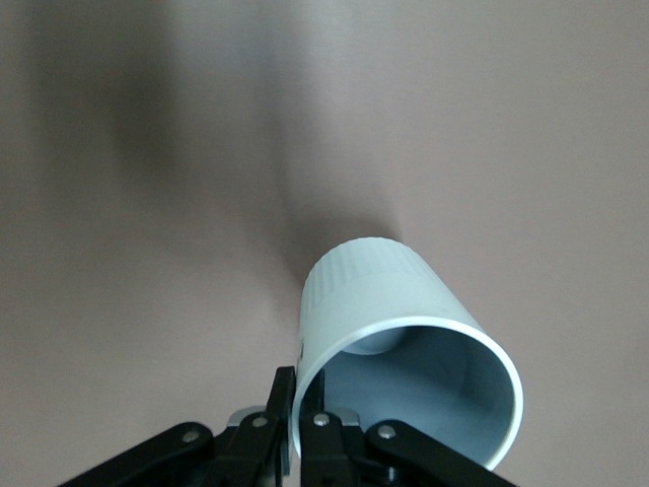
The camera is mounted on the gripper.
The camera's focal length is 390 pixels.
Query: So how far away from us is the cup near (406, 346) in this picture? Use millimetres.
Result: Approximately 226 mm.
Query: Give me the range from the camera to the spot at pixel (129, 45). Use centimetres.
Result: Looks like 22.6 cm.
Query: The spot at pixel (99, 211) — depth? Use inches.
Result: About 9.2 in.
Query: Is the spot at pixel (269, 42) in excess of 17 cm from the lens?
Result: Yep.
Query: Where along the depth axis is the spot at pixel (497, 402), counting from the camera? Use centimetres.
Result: It's roughly 14.9 cm from the lens.
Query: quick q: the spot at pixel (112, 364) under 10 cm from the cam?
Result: Nope.
